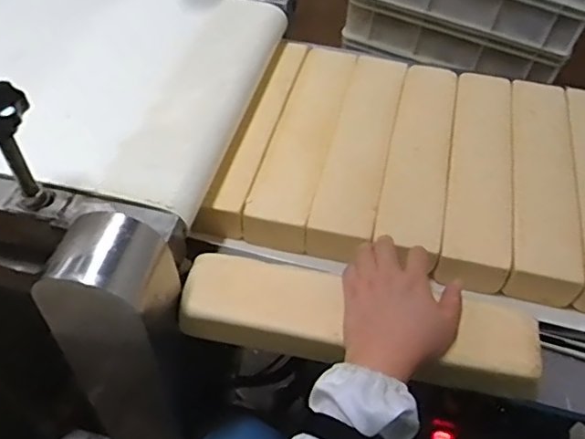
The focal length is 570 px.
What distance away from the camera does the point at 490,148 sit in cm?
72.6

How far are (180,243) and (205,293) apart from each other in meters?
0.06

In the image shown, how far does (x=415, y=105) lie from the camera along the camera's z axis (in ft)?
2.55

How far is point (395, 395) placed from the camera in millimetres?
452

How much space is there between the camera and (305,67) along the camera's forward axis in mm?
822

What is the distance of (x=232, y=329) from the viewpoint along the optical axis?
56.7cm

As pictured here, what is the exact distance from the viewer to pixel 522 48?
4.993ft

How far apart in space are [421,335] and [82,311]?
30.1 cm

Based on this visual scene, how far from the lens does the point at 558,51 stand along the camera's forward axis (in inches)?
57.92

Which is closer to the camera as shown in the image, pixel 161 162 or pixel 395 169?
pixel 161 162

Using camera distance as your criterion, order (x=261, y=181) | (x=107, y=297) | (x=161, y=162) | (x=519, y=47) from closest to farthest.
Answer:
1. (x=107, y=297)
2. (x=161, y=162)
3. (x=261, y=181)
4. (x=519, y=47)

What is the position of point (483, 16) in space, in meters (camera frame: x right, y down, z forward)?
(0.504, -0.535, 1.493)

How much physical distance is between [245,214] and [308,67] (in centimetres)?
27.9

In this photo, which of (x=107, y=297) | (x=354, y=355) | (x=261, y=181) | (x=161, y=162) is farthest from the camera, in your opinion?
(x=261, y=181)

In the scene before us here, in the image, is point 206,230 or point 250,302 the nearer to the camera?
point 250,302

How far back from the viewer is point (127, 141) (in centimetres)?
65.0

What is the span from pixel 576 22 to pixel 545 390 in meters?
1.15

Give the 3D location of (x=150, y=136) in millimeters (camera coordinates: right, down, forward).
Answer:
(-161, -94, 647)

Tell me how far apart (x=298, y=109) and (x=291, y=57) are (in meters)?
0.10

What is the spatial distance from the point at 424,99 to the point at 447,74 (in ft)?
0.24

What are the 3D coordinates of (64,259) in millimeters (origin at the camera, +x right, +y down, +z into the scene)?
(-193, 34, 486)

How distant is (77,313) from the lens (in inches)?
19.56

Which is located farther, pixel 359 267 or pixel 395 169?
pixel 395 169
